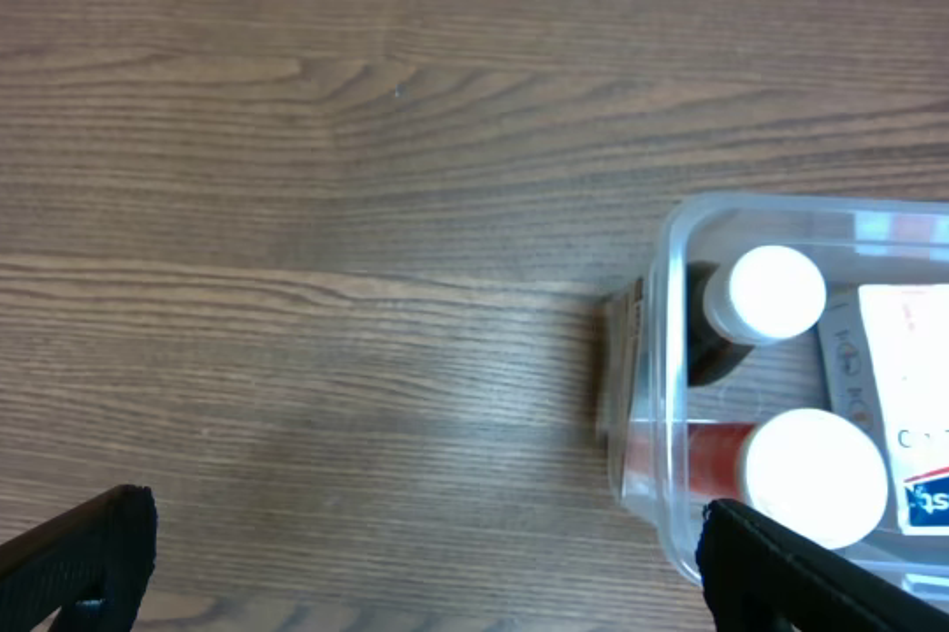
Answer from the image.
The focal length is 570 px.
What left-right shift would put the TCP in line with the container at (874, 243)? Around 17.3 centimeters to the right.
Ignoring left-right and up-down, how far ahead of the fingers along the gripper's pointing direction is the container at (874, 243)? Estimated 13.8 centimeters.
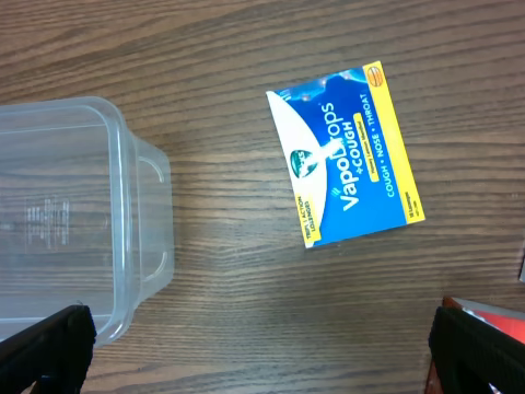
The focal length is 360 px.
What left-right shift would put the TCP in line with the container at (43, 211)? Around 18.3 centimeters to the left.
Ignoring left-right and up-down, how far ahead of the fingers along the gripper's pointing direction is the container at (43, 211)? Estimated 19.3 centimeters.
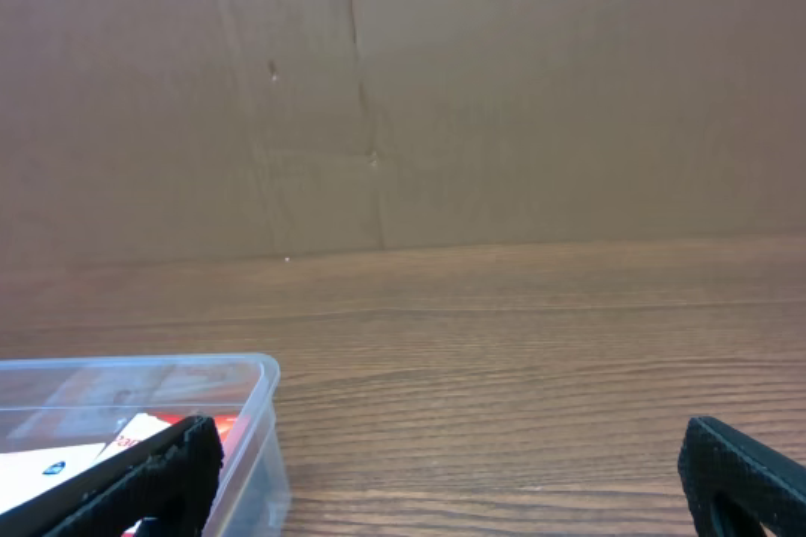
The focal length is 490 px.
What left-right shift would put the TCP in line with the container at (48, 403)? Around 24.6 centimeters to the left.
Ignoring left-right and up-down, how far ahead of the fingers along the gripper's pointing direction is the container? Estimated 16.1 centimeters.
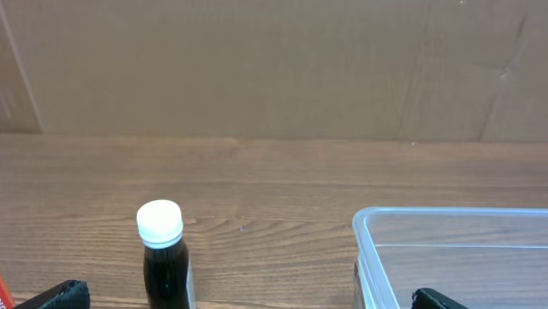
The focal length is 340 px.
What left-right shift would put the TCP in line with the container at (494, 256)? Around 19.7 centimeters to the right.
Ignoring left-right and up-down, how far ahead of the fingers along the gripper's pointing direction is the container at (494, 256)? Estimated 14.3 centimeters.
